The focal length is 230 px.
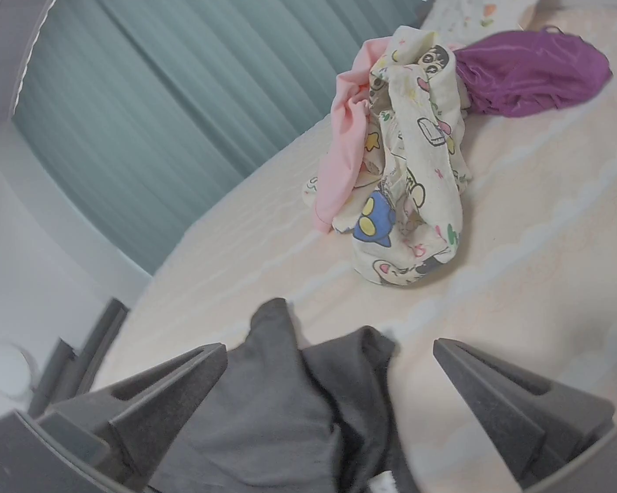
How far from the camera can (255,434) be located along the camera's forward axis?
0.449ft

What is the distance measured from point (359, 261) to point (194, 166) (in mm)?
1772

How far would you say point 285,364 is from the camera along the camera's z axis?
162 mm

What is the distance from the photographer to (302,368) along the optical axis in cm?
14.9

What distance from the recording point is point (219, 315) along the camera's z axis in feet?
1.01

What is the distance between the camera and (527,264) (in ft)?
0.31

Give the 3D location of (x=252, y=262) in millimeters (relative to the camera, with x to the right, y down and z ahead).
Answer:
(-86, 25, 346)

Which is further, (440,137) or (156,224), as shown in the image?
(156,224)

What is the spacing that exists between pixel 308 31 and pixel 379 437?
1646 millimetres

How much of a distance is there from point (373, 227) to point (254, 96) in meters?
1.50

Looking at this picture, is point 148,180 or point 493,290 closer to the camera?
point 493,290

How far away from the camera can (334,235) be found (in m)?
0.24

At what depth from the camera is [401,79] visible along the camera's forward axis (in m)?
0.14

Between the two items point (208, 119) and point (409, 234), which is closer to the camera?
point (409, 234)

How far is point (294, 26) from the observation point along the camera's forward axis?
992 mm

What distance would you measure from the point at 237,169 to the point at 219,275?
4.417 ft

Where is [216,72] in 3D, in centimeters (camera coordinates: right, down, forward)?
(-60.6, -109.0, 115.6)

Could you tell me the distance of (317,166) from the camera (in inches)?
18.44

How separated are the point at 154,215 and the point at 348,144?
2.20 metres

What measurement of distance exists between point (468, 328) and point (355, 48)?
1.58 metres

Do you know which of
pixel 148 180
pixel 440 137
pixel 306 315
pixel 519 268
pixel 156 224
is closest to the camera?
pixel 519 268

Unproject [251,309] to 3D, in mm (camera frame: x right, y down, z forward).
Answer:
(-66, 73, 260)

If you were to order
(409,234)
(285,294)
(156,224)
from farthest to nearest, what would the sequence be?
(156,224), (285,294), (409,234)
